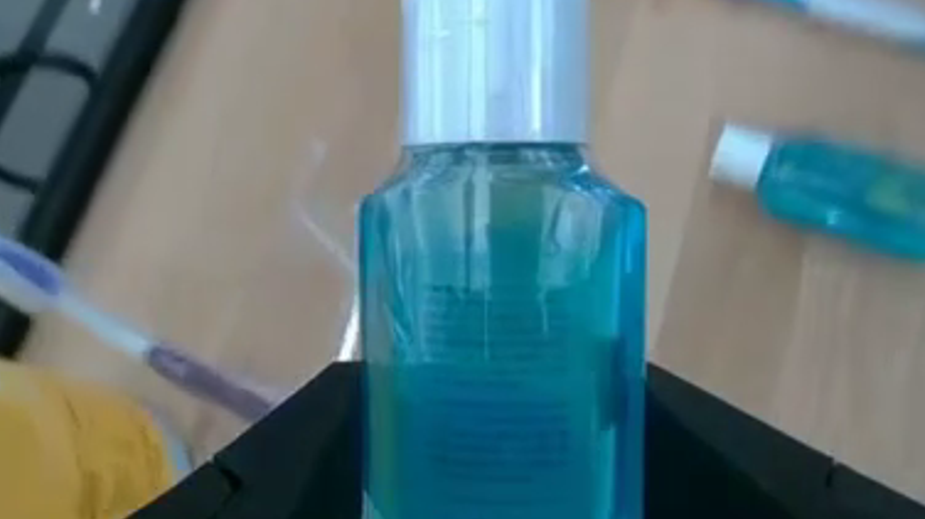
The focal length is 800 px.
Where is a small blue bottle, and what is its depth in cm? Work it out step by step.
Position in the image: (503, 234)
Endpoints: (362, 323), (643, 323)
Span in the image = 643 - 362 = 281 px
Actual span ≈ 3.5 cm
Depth = focal length * actual span / span in the image = 800 * 3.5 / 281 = 10.0 cm
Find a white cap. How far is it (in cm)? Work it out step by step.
Position in the image: (493, 11)
Endpoints: (404, 52), (586, 52)
Span in the image = 586 - 404 = 182 px
Actual span ≈ 2.2 cm
Depth = focal length * actual span / span in the image = 800 * 2.2 / 182 = 9.7 cm
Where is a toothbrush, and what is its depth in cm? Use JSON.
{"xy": [837, 1], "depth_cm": 35.1}
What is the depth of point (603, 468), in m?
0.097
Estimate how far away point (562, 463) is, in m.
0.095
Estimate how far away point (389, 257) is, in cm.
9.8
